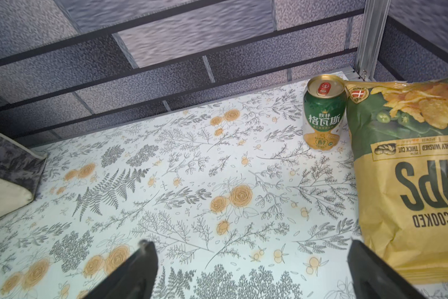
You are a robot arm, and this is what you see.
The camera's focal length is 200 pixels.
**Find the depth of the chips bag. In cm, please. Round it.**
24

**What is the real-world size of the green can at its longest in cm? Round it.**
12

**What distance is there between the chips bag near (x=438, y=175) and the green can near (x=325, y=117) in cm? Round it.**
15

**Give me the range from the camera to the green can. In cm, please. Round it.**
30

